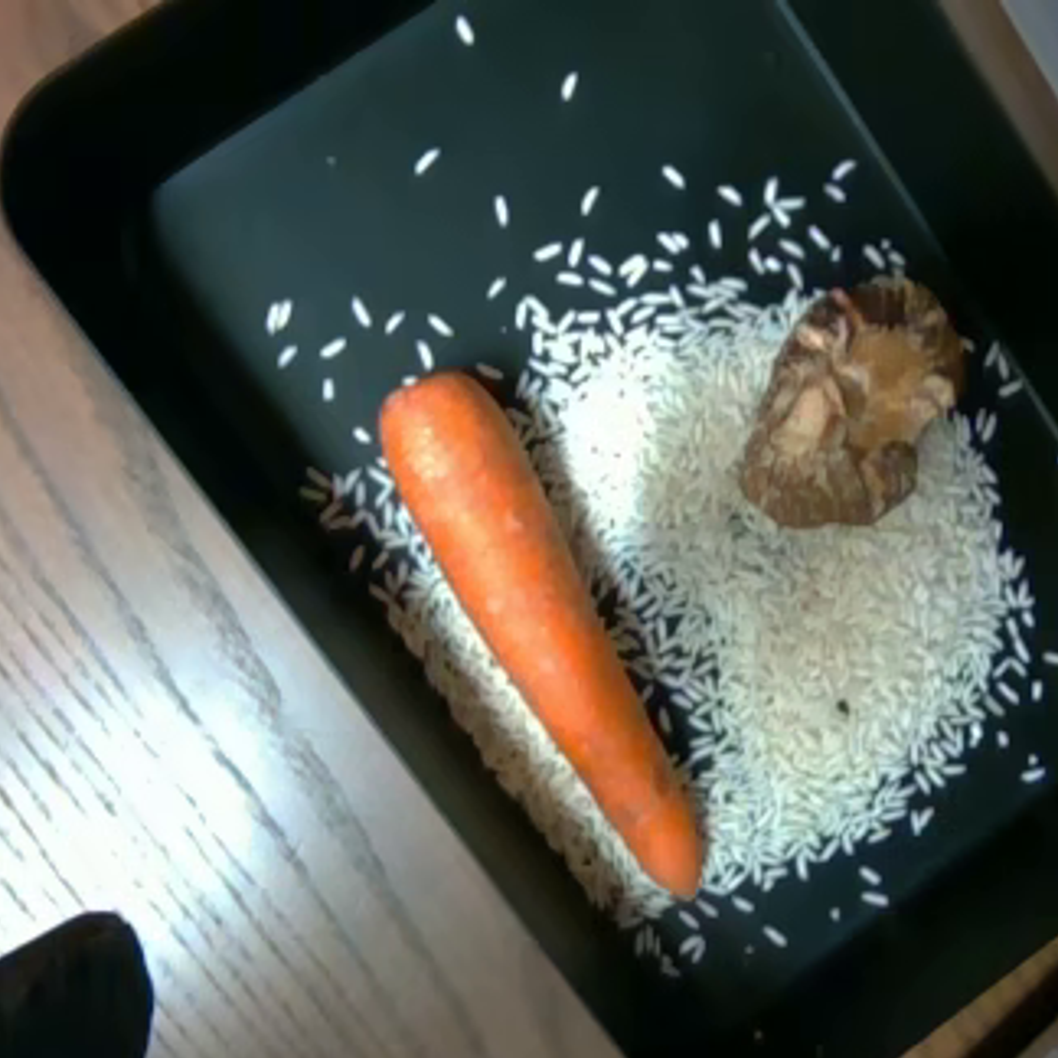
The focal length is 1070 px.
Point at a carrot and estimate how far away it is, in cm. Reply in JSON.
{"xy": [452, 445], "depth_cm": 22.6}
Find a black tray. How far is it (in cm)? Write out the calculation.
Location: (204, 174)
Endpoints: (338, 668), (1026, 160)
Size in pixels = sqrt((1026 - 338)**2 + (668 - 160)**2) = 855 px
True size ~ 19.5 cm
Depth = focal length * true size / size in pixels = 1070 * 19.5 / 855 = 24.4 cm
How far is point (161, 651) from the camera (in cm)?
25.3
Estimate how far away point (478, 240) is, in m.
0.253
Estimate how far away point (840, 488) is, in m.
0.245
